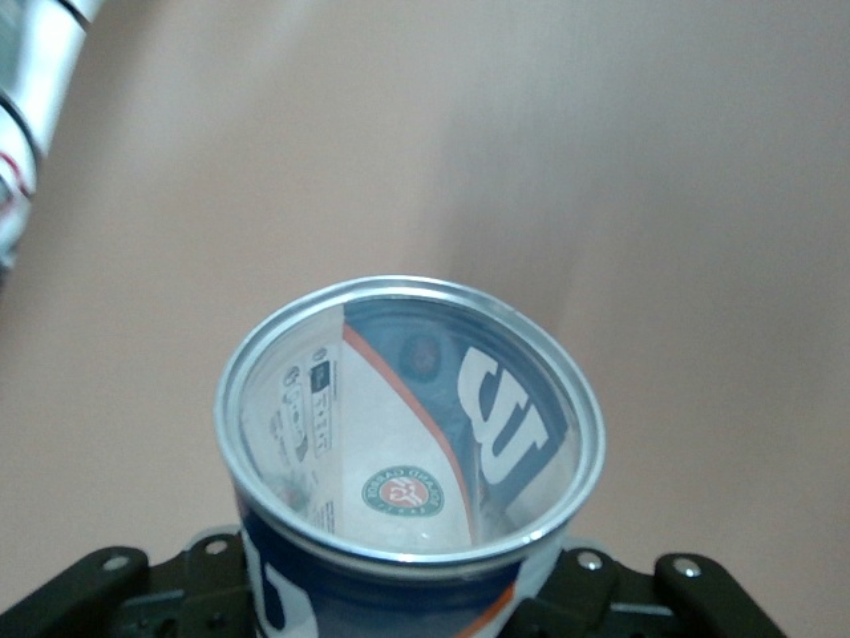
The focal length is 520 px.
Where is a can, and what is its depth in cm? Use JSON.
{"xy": [412, 437], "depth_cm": 16.1}
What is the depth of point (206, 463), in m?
0.34
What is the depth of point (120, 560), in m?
0.10
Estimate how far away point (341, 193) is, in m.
0.33
